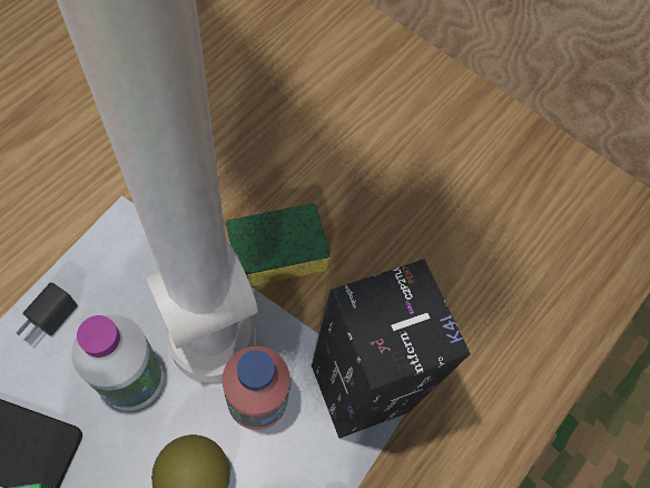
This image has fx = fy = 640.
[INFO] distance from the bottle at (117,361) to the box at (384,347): 21.5 cm
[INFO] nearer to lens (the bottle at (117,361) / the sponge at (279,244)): the bottle
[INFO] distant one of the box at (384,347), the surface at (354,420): the surface at (354,420)
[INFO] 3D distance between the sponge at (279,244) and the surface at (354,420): 19.6 cm
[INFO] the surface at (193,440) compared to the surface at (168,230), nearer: the surface at (168,230)
